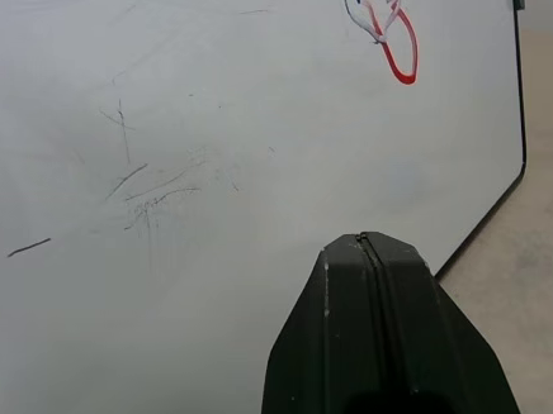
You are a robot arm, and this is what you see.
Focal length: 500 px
**Question:** Please give distance of the surface at (x=245, y=228) from the surface at (x=168, y=191). No need to be exact.
**Answer:** 1 in

**Question:** Of the surface at (x=102, y=182) and the surface at (x=245, y=228), which is a longer way from the camera?
**Answer:** the surface at (x=245, y=228)

**Question:** Please tell me the depth of the surface at (x=197, y=170) as seen from the camera. No need to be exact.
**Answer:** 5 in

**Question:** Estimate the depth separation of the surface at (x=147, y=207) relative to the surface at (x=496, y=375). No need to be exact.
**Answer:** 2 in

**Question:** Find the distance between the surface at (x=168, y=191) and the camera. No need to be exact.
**Answer:** 5 in

**Question:** Depth reading at the surface at (x=133, y=214)? No need to be exact.
**Answer:** 4 in

**Question:** Judging from the image, how far is the surface at (x=496, y=375) from the surface at (x=133, y=214)? No need to be exact.
**Answer:** 3 in

